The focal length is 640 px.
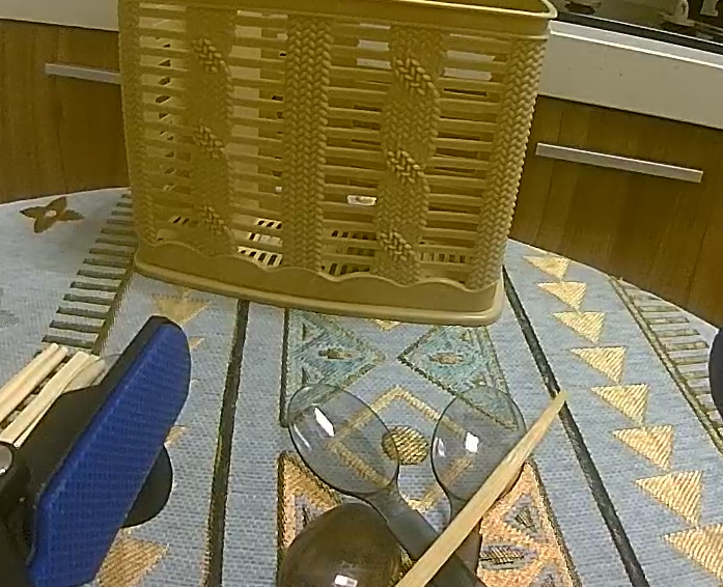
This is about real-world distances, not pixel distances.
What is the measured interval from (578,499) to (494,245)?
0.387 feet

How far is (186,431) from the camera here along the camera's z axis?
0.233m

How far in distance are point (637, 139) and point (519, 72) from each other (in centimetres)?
28.9

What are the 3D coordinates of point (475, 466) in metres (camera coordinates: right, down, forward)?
(0.040, 0.065, 0.228)

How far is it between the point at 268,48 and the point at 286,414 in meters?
0.142

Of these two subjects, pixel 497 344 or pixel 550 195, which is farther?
pixel 550 195

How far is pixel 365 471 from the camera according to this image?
8.84 inches

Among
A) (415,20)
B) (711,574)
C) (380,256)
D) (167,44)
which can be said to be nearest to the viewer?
(711,574)

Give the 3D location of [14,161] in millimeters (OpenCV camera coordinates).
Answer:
(-399, -127, 640)

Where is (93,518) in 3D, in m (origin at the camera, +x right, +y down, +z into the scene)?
(-0.038, 0.033, 0.081)

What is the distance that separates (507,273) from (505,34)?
0.148 m

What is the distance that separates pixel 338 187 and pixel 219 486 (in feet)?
0.430

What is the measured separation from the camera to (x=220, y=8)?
23.0cm

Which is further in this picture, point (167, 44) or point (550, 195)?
point (550, 195)

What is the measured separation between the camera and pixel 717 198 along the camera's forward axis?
0.480m

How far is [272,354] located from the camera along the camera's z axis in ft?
0.903

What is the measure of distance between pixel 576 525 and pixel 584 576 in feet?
0.072

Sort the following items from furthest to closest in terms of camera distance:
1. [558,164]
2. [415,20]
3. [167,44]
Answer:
1. [558,164]
2. [167,44]
3. [415,20]

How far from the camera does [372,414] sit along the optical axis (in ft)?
0.816

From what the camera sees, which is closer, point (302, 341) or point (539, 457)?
point (539, 457)

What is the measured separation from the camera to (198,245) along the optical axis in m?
0.298

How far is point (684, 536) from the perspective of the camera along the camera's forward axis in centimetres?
19.5

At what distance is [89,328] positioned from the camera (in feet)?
0.902
